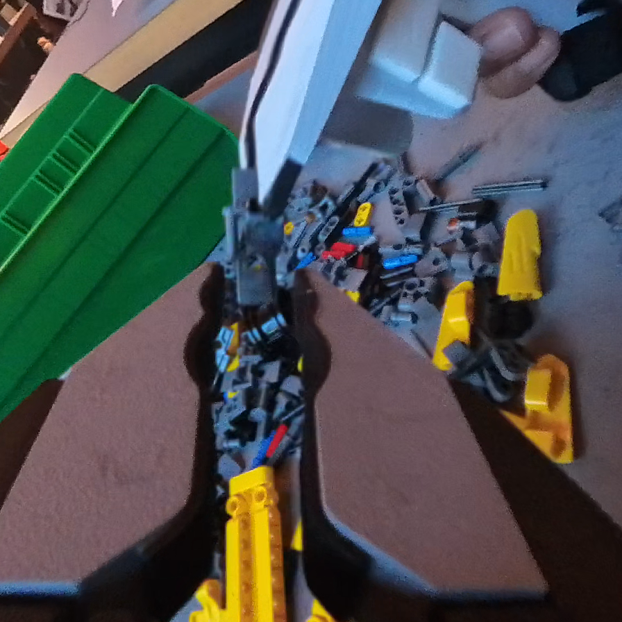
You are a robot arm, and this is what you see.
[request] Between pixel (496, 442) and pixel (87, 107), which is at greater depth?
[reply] pixel (87, 107)
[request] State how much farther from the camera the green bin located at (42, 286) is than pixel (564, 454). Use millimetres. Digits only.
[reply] 133
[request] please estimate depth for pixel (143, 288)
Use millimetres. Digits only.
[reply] 357
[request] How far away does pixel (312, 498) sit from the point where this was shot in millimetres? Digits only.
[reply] 74
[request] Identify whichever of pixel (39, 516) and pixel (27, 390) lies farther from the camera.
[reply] pixel (27, 390)
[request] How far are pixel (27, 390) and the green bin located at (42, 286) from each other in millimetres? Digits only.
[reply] 71
